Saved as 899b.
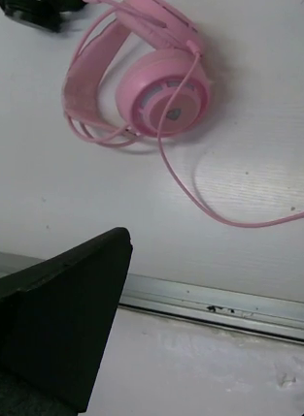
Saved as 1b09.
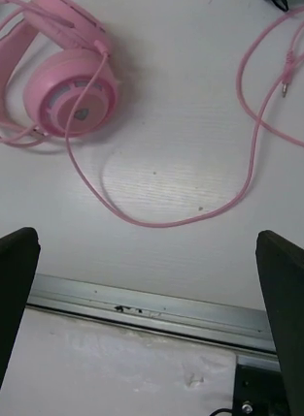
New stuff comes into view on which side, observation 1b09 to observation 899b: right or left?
Left
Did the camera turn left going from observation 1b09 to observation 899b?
Yes
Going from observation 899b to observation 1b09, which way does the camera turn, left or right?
Right
